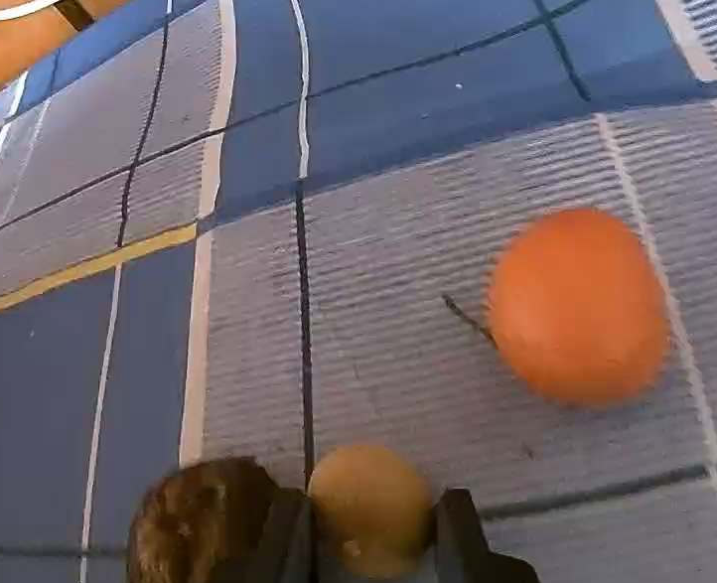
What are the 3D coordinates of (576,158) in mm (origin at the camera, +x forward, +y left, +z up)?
(161, -61, 38)

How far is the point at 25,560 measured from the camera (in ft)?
0.536

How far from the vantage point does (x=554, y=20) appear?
18.4cm

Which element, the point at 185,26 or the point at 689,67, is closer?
the point at 689,67

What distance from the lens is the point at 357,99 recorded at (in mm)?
207

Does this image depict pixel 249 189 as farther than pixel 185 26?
No

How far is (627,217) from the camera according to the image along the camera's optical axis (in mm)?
146

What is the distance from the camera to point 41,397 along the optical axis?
0.197 metres

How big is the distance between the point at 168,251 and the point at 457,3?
0.447 ft

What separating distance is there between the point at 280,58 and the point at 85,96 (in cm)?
13.0

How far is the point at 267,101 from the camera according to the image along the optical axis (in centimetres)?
22.7

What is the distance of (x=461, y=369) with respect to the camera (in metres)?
0.144

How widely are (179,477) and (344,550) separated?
45 millimetres

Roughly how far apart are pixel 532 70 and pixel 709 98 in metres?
0.058

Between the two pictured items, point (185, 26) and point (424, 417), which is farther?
point (185, 26)

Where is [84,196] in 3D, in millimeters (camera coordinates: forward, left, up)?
(247, 120, 43)

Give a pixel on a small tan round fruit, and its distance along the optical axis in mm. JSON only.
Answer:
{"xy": [369, 516], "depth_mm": 113}

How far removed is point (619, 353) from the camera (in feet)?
0.344
